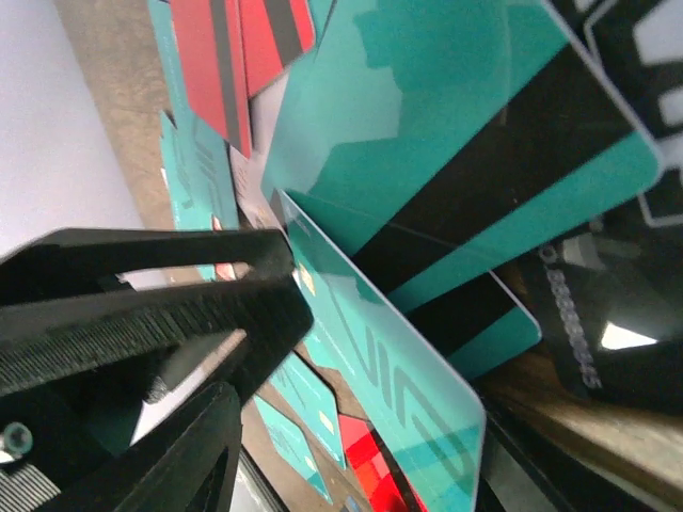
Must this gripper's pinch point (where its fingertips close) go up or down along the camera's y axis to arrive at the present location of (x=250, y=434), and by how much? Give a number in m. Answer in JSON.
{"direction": "down", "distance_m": 0.137}

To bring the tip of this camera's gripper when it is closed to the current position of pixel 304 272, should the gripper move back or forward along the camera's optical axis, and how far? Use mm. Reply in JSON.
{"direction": "forward", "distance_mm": 39}

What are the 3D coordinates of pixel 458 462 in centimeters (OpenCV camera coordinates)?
(2.7, 4.7, 9.5)

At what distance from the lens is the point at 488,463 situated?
0.08 metres

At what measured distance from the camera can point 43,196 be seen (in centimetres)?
42.8

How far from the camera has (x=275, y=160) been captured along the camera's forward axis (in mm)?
122

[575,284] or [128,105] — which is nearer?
[575,284]

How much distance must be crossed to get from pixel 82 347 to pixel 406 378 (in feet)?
0.23

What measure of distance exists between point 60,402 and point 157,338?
2.4 centimetres

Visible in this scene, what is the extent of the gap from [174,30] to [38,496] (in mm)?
143

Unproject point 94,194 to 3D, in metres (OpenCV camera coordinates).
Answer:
(-0.269, -0.067, 0.453)

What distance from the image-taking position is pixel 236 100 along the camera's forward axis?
0.13 metres

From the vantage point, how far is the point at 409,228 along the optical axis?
0.09 metres

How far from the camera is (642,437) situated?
0.206ft

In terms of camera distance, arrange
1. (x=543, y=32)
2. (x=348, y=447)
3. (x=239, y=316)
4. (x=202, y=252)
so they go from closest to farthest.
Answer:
(x=543, y=32) < (x=239, y=316) < (x=202, y=252) < (x=348, y=447)

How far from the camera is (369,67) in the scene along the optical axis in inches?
3.00

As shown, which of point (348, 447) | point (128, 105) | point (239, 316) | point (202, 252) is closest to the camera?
point (239, 316)

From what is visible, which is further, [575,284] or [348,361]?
[348,361]

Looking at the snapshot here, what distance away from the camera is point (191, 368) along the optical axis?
148 mm

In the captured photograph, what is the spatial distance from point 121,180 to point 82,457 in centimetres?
43.9

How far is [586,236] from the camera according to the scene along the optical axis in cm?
5.7

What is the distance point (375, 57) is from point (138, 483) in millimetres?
76

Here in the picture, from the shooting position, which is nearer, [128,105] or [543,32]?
[543,32]

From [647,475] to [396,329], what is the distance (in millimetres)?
50

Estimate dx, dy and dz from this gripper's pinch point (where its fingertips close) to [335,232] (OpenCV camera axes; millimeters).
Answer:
(-3, -41, 15)

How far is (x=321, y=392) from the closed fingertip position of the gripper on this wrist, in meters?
0.08

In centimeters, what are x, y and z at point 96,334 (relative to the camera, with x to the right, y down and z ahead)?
(-4.8, 1.6, 8.2)
